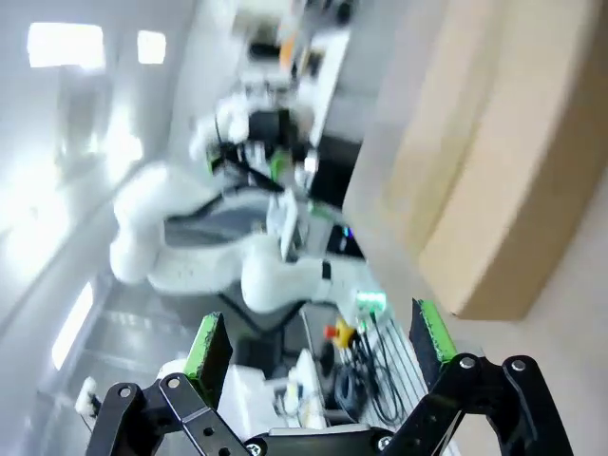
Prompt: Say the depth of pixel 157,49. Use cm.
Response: 330.9

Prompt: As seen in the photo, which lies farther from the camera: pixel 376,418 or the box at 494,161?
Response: pixel 376,418

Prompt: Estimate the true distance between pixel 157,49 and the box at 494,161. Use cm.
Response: 410.2

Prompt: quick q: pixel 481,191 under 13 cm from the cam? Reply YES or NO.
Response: NO

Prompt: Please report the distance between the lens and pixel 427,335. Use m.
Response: 0.116

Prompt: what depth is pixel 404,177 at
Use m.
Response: 0.450

